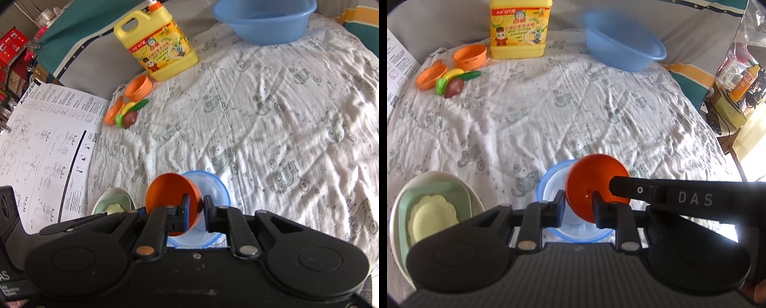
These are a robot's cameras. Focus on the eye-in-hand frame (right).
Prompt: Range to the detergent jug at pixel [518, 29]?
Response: The detergent jug at pixel [518, 29] sits about 0.326 m away.

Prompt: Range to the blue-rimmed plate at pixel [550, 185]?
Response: The blue-rimmed plate at pixel [550, 185] sits about 0.203 m away.

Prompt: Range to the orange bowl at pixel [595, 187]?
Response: The orange bowl at pixel [595, 187] sits about 0.155 m away.

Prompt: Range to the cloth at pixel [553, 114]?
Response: The cloth at pixel [553, 114] sits about 0.320 m away.

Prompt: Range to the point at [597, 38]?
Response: The point at [597, 38] sits about 0.387 m away.

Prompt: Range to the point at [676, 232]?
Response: The point at [676, 232] sits about 0.063 m away.

